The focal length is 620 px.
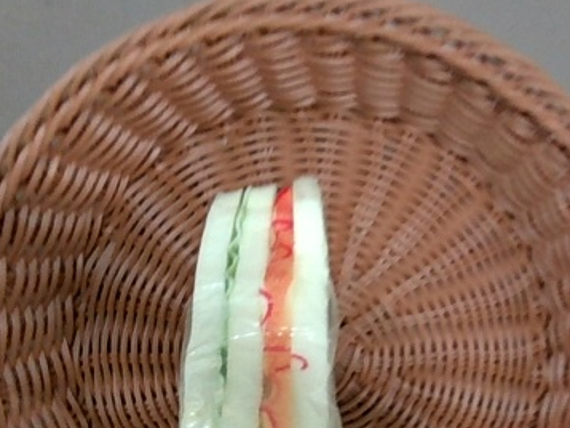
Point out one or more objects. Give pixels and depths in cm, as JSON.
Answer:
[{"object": "reddish-brown wicker basket", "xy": [514, 248], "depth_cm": 27.6}, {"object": "sandwich", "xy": [256, 377], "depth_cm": 19.5}]

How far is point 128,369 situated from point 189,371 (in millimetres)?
101

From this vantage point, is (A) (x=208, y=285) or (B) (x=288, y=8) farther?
(B) (x=288, y=8)

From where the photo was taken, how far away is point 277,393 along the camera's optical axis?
193 mm

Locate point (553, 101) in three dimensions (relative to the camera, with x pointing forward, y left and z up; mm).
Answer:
(232, -103, 43)

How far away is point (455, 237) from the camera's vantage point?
0.906 ft

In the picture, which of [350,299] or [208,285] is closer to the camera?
[208,285]

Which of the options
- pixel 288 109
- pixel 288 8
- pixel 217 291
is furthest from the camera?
pixel 288 109

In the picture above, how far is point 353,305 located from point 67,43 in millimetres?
178

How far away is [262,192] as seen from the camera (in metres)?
0.250

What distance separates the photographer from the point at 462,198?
0.278 m

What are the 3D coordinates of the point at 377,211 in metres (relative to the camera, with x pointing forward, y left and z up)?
(0.281, -0.042, 0.001)

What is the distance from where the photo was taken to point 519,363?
0.273m

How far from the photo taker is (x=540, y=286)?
27.4 cm

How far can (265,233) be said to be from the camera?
0.757 ft

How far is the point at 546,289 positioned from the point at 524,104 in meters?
0.090

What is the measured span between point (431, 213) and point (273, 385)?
0.402 ft

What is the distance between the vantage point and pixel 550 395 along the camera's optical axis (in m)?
0.270
